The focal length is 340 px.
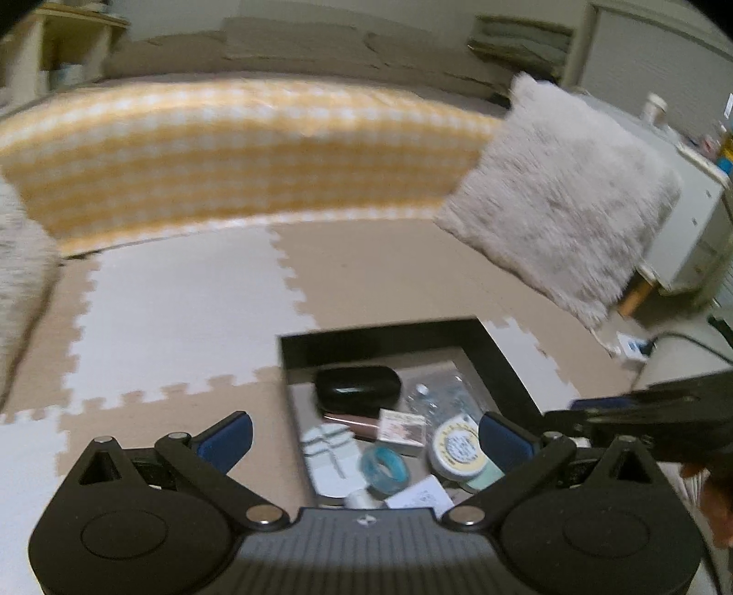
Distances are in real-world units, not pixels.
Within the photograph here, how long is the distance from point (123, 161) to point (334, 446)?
44.5 cm

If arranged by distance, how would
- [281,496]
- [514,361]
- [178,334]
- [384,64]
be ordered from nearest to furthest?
[281,496]
[178,334]
[514,361]
[384,64]

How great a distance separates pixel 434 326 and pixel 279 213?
0.349m

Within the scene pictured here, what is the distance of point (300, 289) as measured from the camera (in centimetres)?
43.1

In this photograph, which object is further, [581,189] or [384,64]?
[384,64]

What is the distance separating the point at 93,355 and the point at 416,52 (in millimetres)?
1974

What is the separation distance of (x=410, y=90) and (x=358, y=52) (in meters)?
0.338

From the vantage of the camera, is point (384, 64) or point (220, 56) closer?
point (220, 56)

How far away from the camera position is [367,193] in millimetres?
584

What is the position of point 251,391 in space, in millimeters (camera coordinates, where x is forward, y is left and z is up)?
(304, 110, -88)

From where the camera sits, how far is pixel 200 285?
0.405 metres

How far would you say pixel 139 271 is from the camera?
0.403 m

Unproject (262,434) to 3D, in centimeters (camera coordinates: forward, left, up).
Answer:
(27.3, 9.2, -11.8)

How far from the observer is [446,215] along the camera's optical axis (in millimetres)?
642

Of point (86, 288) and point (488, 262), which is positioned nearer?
point (86, 288)

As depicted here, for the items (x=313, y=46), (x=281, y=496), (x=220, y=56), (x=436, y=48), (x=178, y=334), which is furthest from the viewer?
(x=436, y=48)

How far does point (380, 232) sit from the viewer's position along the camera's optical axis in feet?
1.932

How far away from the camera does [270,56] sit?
116.6 cm

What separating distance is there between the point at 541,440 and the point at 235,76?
1522mm

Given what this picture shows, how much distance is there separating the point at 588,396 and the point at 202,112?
632 millimetres

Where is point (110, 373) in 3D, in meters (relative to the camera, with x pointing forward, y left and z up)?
(0.277, 0.268, -0.071)

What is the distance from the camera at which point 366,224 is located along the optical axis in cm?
59.9

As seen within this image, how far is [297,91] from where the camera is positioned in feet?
1.403
